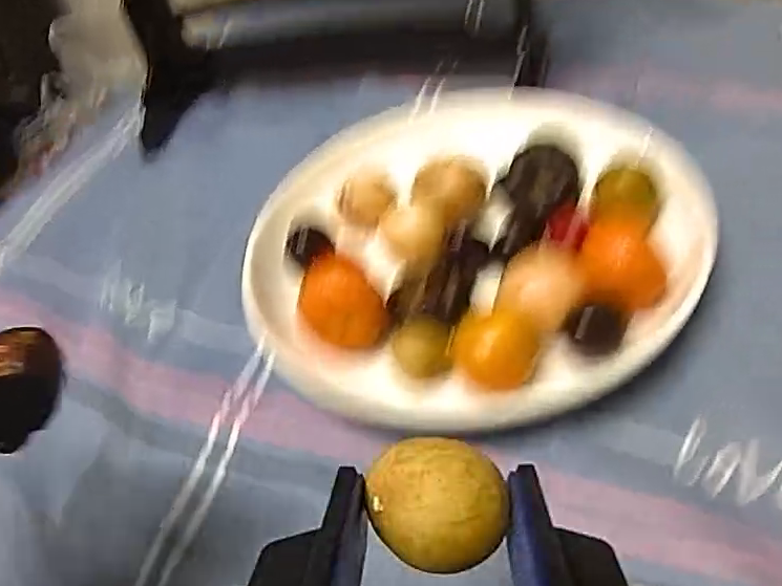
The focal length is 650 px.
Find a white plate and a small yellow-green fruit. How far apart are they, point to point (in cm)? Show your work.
White plate: pixel (480, 137), depth ~ 41.9 cm
Small yellow-green fruit: pixel (434, 492), depth ~ 10.9 cm
Gap in the image plane ~ 15.5 cm
Depth gap = 41.9 - 10.9 = 31.0 cm
Total distance = sqrt(gap in the image plane**2 + depth gap**2) = sqrt(15.5**2 + 31.0**2) = 34.7 cm
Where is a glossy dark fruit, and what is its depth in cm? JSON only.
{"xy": [596, 326], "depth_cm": 28.2}
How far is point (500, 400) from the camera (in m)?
0.263
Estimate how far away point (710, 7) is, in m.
0.514
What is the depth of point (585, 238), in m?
0.313
